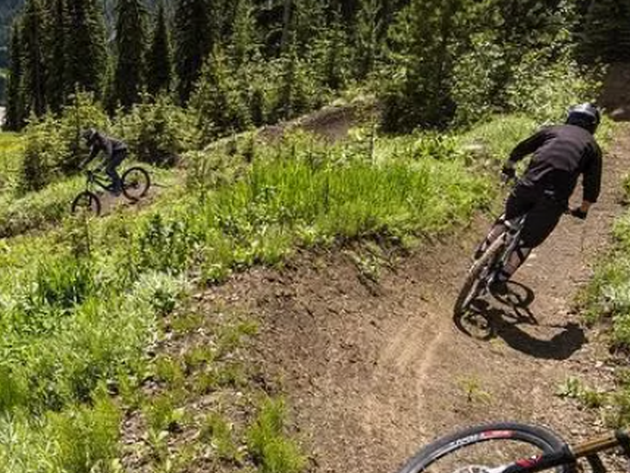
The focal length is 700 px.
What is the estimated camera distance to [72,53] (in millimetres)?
58683

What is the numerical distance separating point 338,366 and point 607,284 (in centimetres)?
467

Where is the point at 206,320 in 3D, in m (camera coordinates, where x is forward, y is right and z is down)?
(7.10, -1.14, 0.86)

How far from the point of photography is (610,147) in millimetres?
19064

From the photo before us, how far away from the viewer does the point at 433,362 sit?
8.22 m

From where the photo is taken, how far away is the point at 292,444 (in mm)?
5662

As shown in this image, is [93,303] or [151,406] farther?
[93,303]

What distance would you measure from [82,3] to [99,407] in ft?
196

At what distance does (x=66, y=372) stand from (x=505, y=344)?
17.4 ft

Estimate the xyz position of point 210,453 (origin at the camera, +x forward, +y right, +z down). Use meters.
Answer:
(5.34, -0.82, 1.65)

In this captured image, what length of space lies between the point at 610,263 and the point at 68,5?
5788 centimetres

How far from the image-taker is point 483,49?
21.3 m

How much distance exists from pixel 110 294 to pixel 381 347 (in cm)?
305

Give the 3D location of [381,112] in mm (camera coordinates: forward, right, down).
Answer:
(23033, 1840, -3926)

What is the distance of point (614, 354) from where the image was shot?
8987 millimetres

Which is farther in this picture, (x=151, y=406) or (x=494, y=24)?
(x=494, y=24)

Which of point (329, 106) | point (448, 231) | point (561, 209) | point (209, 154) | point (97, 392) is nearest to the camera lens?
point (97, 392)

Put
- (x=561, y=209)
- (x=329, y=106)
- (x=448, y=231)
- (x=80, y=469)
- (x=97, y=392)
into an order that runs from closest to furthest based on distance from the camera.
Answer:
(x=80, y=469) → (x=97, y=392) → (x=561, y=209) → (x=448, y=231) → (x=329, y=106)

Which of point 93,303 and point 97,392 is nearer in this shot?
point 97,392

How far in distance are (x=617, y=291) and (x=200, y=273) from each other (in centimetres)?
525

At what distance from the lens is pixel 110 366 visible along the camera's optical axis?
6319 mm

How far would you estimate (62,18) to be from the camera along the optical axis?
58520 mm

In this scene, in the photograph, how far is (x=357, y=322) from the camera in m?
8.41
